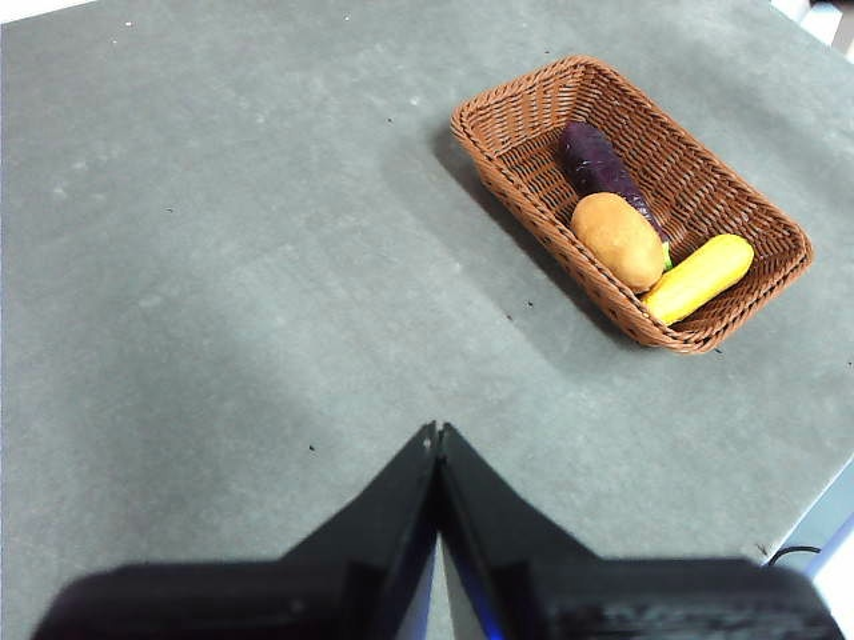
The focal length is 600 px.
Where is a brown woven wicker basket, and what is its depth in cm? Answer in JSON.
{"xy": [507, 172], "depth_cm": 50.2}
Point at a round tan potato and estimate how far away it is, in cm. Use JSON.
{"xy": [622, 240], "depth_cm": 48.9}
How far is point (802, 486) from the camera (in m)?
0.464
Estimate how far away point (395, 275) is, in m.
0.508
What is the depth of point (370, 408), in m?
0.444
